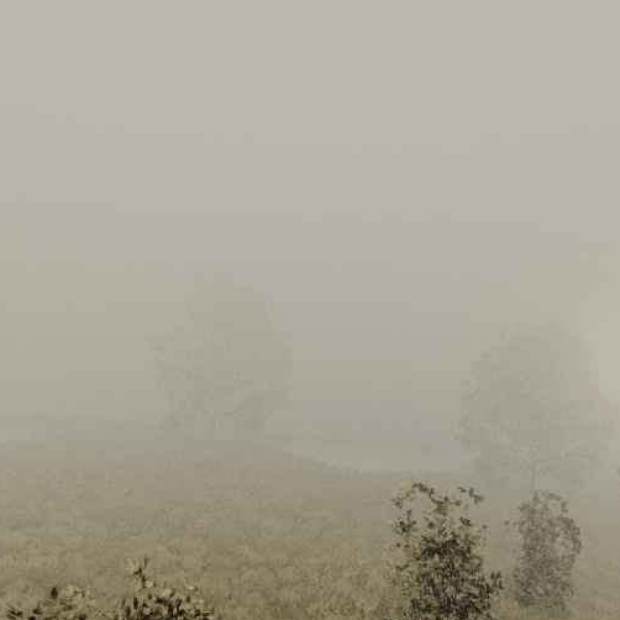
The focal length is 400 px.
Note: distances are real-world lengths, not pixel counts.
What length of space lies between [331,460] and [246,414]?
11398 mm

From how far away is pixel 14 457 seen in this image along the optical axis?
23891 millimetres

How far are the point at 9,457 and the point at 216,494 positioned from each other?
12.3 meters

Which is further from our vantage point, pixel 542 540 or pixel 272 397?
pixel 272 397

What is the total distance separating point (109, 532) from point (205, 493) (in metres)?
7.61

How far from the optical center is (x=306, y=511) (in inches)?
772

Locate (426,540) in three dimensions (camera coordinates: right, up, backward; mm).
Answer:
(2338, -4626, -7866)

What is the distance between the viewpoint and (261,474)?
1090 inches

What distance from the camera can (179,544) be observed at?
14036 mm

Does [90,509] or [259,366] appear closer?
[90,509]

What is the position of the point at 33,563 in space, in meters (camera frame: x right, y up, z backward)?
(-7.39, -6.87, -10.98)

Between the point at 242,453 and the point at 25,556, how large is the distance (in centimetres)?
2458

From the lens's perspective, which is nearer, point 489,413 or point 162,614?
point 162,614

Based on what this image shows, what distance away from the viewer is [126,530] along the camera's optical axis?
1402 cm

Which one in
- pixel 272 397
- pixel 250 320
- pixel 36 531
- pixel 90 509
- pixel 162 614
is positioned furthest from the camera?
pixel 272 397

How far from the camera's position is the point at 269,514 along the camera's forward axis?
62.2 feet

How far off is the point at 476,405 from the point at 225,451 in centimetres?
2344

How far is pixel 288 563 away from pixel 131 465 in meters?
15.2

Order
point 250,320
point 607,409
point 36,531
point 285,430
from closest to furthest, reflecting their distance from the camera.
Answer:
point 36,531, point 607,409, point 250,320, point 285,430

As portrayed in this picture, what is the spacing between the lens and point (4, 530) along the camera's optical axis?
12734mm

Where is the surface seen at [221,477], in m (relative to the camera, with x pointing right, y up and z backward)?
(-5.64, -10.94, -25.88)
